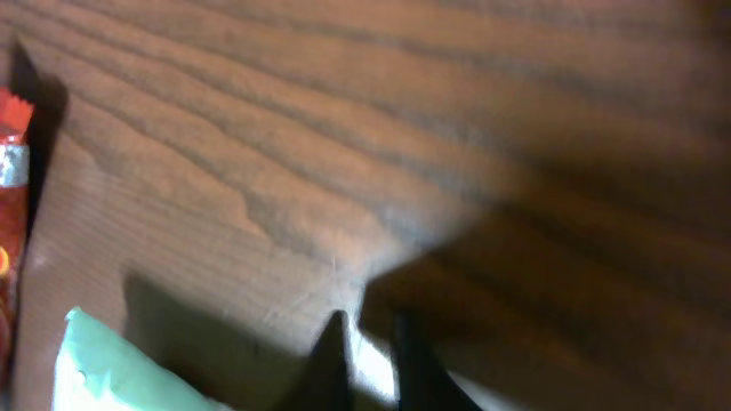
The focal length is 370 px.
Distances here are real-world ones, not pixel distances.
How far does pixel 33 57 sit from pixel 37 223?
7.5cm

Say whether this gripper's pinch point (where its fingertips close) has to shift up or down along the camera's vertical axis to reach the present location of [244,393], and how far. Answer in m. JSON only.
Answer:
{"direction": "down", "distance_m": 0.029}

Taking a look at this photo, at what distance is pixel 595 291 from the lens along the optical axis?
0.262ft

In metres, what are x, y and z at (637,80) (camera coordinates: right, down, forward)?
(0.056, -0.025, 0.075)

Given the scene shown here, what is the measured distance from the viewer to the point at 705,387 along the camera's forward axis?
2.87 inches

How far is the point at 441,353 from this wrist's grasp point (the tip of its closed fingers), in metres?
0.021

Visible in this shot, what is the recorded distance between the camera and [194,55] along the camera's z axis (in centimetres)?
12.4

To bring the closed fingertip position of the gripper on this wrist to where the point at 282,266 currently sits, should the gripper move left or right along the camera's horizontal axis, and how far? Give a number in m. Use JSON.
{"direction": "left", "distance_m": 0.024}

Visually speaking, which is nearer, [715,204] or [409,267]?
[715,204]

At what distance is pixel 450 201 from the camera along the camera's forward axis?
3.61 inches

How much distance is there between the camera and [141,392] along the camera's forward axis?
0.379ft

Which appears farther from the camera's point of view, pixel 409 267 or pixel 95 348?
pixel 95 348

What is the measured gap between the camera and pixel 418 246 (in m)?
0.096

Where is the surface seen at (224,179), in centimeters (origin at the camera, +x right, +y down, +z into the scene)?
(-4.5, -0.8, 12.2)

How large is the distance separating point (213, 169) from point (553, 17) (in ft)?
0.346

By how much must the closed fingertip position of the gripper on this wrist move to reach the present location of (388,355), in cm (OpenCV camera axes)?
(0.7, 0.7, 0.6)

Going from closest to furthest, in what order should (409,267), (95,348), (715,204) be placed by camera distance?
(715,204), (409,267), (95,348)

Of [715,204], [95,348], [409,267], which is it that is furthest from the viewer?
[95,348]

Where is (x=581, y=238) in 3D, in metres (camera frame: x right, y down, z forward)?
(0.048, 0.007, 0.080)

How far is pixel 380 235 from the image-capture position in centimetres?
10.0

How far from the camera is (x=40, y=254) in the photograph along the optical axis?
0.172 m

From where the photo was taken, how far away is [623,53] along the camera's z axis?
7.5 cm

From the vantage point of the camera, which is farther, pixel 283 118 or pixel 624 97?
pixel 283 118

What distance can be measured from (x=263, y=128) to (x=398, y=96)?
4.4 cm

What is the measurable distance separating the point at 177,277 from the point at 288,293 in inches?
1.91
